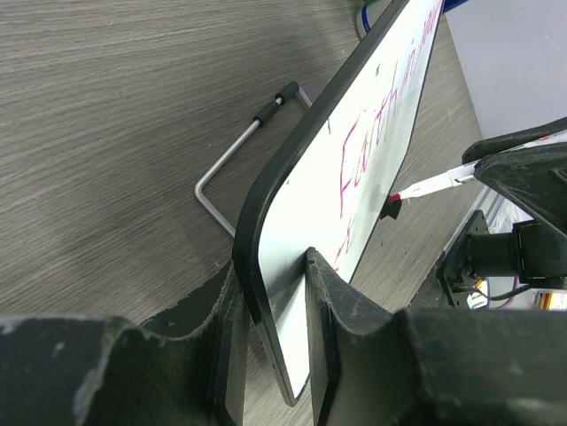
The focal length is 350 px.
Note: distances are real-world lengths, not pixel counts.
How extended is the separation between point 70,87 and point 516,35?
0.695 meters

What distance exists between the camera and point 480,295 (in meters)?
0.526

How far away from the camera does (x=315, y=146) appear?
114 mm

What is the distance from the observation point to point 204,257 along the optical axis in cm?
23.4

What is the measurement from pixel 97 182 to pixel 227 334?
0.510ft

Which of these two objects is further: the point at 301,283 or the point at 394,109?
the point at 394,109

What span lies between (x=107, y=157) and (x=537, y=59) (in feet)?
2.297

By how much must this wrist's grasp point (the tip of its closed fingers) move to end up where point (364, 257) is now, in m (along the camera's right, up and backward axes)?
(0.086, -0.026, -0.208)

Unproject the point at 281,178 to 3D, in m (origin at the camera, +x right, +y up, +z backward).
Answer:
(-0.001, 0.010, -0.097)

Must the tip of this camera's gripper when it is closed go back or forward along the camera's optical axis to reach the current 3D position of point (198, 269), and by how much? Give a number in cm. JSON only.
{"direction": "forward", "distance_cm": 8.1}

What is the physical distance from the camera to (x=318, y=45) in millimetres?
354

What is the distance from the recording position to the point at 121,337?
36 mm

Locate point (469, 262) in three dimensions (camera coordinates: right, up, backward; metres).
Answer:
(0.270, -0.069, -0.503)

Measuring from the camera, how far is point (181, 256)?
224 millimetres

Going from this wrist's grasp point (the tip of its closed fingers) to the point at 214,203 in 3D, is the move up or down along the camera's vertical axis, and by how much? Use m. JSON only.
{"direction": "up", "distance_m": 0.026}

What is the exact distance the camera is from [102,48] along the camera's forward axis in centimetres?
20.8

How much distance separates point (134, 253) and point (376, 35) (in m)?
0.171

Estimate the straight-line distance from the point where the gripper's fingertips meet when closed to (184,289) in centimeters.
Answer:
9.9

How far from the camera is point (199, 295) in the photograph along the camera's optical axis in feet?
0.307

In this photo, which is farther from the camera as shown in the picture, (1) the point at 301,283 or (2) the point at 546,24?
(2) the point at 546,24

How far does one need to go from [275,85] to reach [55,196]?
196 mm

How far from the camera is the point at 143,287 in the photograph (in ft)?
0.672

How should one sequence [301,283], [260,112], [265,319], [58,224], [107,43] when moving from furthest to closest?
[260,112] > [107,43] > [58,224] > [301,283] > [265,319]

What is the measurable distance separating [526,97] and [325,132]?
2.240 ft

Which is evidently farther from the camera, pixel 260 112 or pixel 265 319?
pixel 260 112

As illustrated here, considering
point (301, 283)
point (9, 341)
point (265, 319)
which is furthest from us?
point (301, 283)

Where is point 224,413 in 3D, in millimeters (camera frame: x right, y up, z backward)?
(-13, -44, -77)
